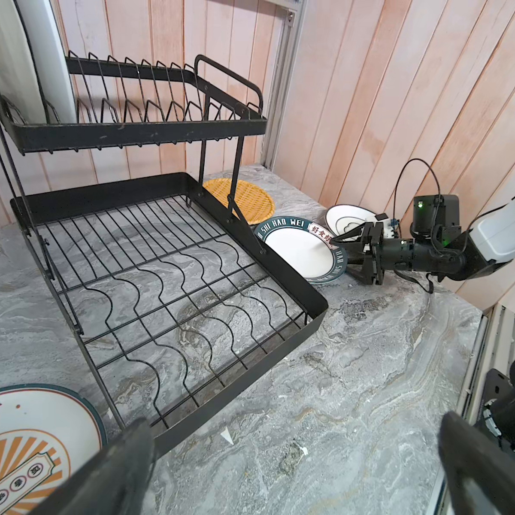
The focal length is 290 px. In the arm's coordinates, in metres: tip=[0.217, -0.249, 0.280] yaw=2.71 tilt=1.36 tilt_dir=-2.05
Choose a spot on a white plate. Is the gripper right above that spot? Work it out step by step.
White plate: pixel (10, 442)
Spot straight below the gripper: below the picture
Offset right in the picture ≈ -0.224 m
Offset up in the picture ≈ 0.080 m
Picture right, in the arm's axes = (cos(yaw), sin(yaw)) = (cos(2.71), sin(2.71)) = (-0.908, 0.418)
Picture up, in the arm's axes = (-sin(yaw), cos(yaw)) = (-0.418, -0.908)
Move = offset right · picture right + offset up · picture up = -0.224 · (-0.908, 0.418) + 0.080 · (-0.418, -0.908) = (0.170, -0.166) m
Target = tip + move = (0.217, -0.249) + (0.170, -0.166) = (0.387, -0.415) m
Distance to move = √(0.170² + (-0.166)²) = 0.238 m
Lined up (within 0.02 m)? 0.238 ≥ 0.02, so no
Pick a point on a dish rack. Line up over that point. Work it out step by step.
Dish rack: pixel (184, 304)
Spot straight below the gripper: below the picture
Offset right in the picture ≈ -0.111 m
Offset up in the picture ≈ 0.274 m
Picture right, in the arm's axes = (cos(yaw), sin(yaw)) = (cos(2.71), sin(2.71)) = (-0.908, 0.418)
Picture up, in the arm's axes = (-sin(yaw), cos(yaw)) = (-0.418, -0.908)
Move = offset right · picture right + offset up · picture up = -0.111 · (-0.908, 0.418) + 0.274 · (-0.418, -0.908) = (-0.014, -0.295) m
Target = tip + move = (0.217, -0.249) + (-0.014, -0.295) = (0.203, -0.544) m
Distance to move = √((-0.014)² + (-0.295)²) = 0.295 m
Lined up before the move (within 0.02 m)? 0.295 ≥ 0.02, so no
